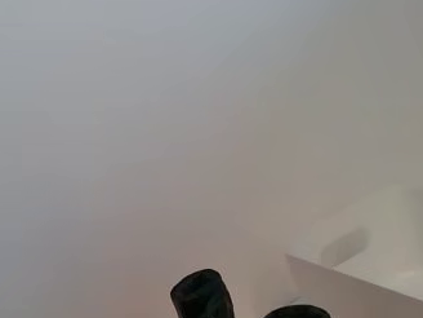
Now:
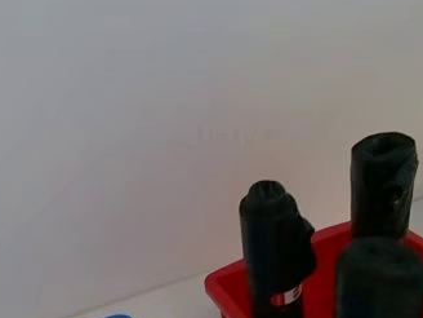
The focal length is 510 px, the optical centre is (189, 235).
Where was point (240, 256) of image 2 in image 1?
out of view
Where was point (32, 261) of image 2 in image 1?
out of view
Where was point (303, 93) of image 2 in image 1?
[152, 239]
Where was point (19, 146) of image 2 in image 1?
out of view
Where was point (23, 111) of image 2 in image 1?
out of view
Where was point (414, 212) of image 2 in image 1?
hidden
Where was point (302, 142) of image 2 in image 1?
[163, 280]
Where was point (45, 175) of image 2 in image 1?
out of view
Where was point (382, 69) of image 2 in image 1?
[218, 205]
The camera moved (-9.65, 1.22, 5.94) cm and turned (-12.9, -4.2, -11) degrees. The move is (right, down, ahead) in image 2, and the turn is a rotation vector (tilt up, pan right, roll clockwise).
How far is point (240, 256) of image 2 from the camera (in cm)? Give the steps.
Match in image 1: out of view, so can't triangulate
Depth ≈ 54.1 cm
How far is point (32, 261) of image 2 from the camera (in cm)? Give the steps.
Match in image 1: out of view, so can't triangulate
Depth ≈ 45.2 cm
